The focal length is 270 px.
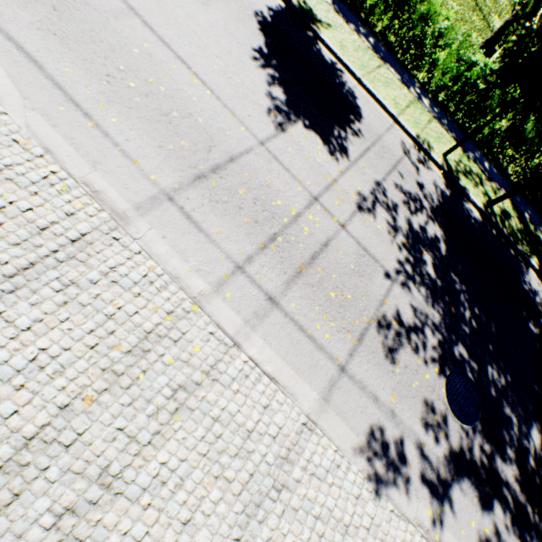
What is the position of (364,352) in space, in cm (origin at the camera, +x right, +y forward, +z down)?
(188, 543, 164)

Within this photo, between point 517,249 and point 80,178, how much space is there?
1263 centimetres

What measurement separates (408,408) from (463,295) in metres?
3.82

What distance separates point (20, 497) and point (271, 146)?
22.9 ft

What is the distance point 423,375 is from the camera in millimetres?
5832

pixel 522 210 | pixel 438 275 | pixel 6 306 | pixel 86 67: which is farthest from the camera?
pixel 522 210

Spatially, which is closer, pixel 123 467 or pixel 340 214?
pixel 123 467

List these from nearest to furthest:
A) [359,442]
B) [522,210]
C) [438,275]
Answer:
[359,442], [438,275], [522,210]

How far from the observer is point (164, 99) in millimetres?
5613

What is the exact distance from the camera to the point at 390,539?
4.38m

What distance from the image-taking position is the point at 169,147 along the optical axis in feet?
17.2

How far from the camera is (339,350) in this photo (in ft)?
17.1

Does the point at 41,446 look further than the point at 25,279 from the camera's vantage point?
No

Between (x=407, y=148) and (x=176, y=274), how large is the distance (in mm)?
8528

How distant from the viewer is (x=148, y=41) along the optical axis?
19.6 ft

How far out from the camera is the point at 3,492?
295 cm

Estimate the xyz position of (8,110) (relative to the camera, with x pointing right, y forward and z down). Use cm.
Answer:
(-417, 431, -255)

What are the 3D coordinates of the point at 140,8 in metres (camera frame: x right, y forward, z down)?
(-3.01, 6.24, -6.06)

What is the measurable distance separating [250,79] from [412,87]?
722cm

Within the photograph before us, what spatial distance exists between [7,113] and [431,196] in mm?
10095

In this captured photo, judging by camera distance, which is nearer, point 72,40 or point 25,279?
point 25,279

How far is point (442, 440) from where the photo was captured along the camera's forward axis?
17.9 feet

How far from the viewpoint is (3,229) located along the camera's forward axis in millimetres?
3725
